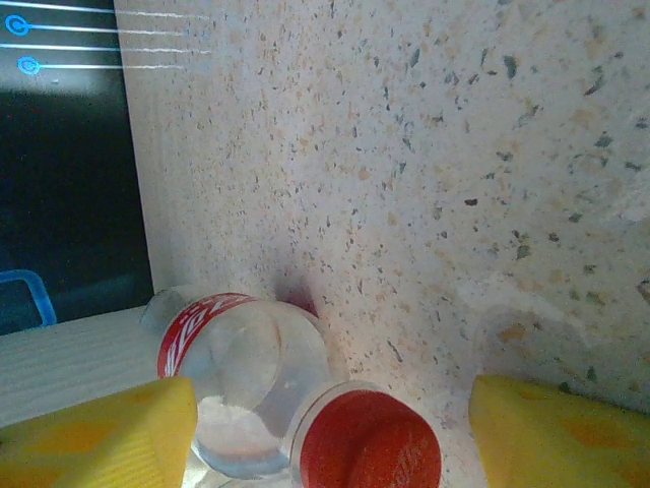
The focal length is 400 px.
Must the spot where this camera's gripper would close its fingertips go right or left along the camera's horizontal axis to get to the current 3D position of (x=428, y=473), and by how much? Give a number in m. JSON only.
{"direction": "right", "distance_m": 0.020}

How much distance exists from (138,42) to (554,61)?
0.37 metres

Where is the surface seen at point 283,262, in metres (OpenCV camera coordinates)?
(-0.020, 0.007, 0.186)

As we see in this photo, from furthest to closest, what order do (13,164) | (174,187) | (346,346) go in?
(13,164) → (174,187) → (346,346)

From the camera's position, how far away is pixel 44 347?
0.34 metres

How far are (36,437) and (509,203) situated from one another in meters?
0.10

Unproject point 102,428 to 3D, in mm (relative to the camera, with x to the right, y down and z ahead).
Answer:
(-39, 31, 69)

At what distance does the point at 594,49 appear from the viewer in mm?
63

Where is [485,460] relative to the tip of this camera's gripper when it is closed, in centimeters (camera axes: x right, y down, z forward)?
(3.4, 1.2, -0.7)

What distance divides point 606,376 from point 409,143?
6.6 centimetres

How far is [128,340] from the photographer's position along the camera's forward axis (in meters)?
0.36

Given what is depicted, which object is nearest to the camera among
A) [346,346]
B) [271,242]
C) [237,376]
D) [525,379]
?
[525,379]

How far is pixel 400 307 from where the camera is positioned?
12.0 cm

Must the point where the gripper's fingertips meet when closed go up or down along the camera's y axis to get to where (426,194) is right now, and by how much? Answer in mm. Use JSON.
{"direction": "up", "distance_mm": 48}

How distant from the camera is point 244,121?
7.38 inches

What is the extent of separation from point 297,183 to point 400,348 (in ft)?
0.24

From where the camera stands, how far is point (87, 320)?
0.40 metres

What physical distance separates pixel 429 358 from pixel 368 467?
42mm

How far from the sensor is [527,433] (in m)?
0.07

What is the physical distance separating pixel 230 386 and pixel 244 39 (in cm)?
14.0

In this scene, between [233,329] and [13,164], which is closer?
[233,329]

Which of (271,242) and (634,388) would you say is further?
(271,242)

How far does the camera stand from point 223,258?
0.880ft

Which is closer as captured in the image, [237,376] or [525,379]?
[525,379]

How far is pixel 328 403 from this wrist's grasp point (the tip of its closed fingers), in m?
0.005

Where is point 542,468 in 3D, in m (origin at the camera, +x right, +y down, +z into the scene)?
(0.035, 0.036, 0.064)

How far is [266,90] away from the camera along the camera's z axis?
0.16 meters
